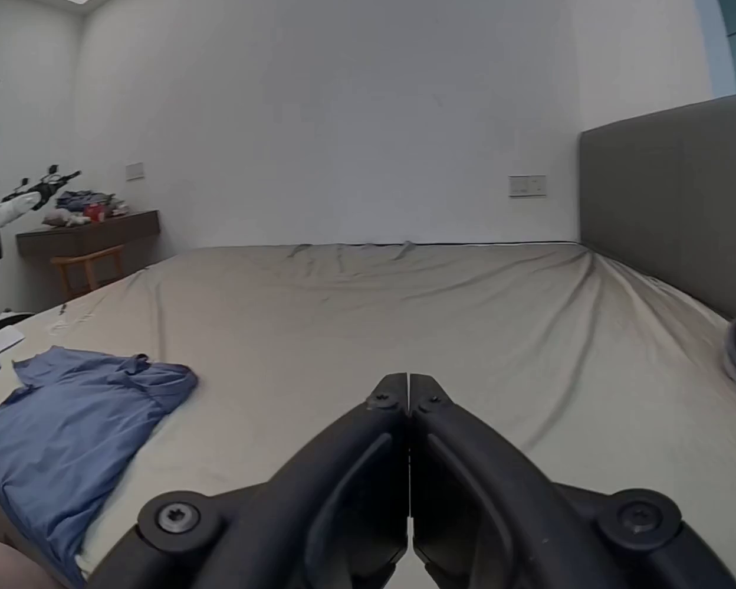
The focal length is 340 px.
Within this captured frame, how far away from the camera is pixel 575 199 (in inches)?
49.51

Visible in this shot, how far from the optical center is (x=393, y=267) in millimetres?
1154

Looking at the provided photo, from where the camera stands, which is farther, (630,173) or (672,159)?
(630,173)

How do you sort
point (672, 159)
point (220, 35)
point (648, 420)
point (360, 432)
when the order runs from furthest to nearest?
point (220, 35) → point (672, 159) → point (648, 420) → point (360, 432)

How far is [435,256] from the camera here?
1.238m

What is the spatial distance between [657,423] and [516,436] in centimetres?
20.2

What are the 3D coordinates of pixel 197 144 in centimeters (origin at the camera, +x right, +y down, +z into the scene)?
(-92.8, -74.7, 151.9)

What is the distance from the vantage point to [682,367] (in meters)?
0.390

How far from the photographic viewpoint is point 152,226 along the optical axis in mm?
1675

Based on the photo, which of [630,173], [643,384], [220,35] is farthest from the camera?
[220,35]

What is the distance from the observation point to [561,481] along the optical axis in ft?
0.974

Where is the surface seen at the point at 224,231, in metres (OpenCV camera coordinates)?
(-0.762, -0.308, 1.653)

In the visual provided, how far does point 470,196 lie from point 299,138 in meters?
0.828

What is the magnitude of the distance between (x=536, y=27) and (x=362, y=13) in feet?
2.654

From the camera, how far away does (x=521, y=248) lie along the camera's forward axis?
4.121ft

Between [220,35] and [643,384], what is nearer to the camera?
[643,384]

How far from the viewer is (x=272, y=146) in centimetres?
145.1

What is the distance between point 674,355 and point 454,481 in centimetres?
63.2

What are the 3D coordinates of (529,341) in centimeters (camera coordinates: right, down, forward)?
(30.4, 9.8, 59.0)

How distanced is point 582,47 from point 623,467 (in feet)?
5.132

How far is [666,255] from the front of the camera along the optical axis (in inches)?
26.11

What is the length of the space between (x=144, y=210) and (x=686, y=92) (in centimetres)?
253.2
